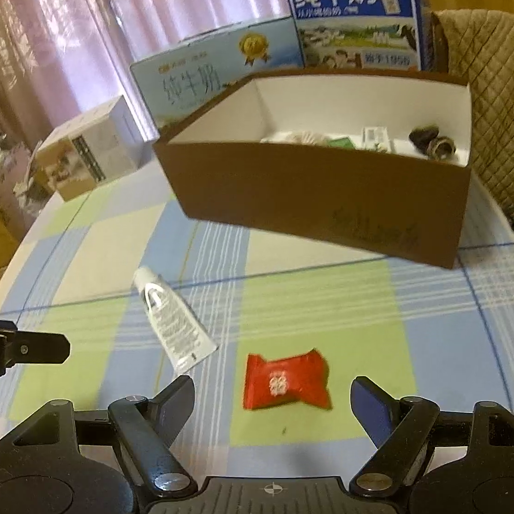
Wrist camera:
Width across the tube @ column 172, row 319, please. Approx. 4.5 centimeters
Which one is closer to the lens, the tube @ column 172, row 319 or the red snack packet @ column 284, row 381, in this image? The red snack packet
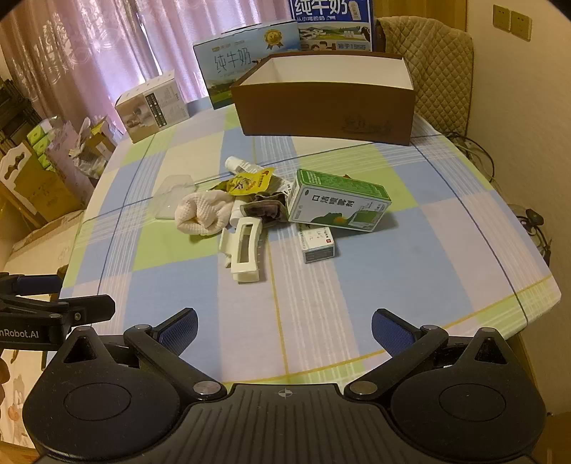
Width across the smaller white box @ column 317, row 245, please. Approx. 3.8 centimeters
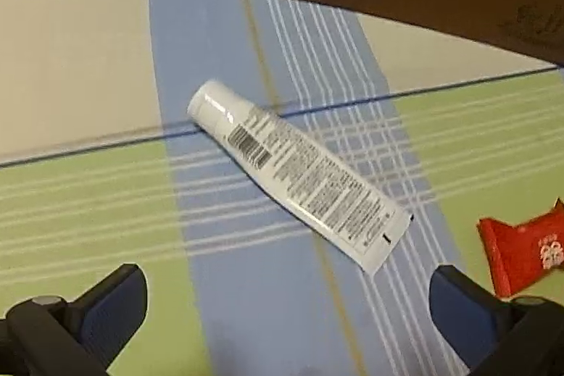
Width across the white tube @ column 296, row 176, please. Approx. 4.1 centimeters
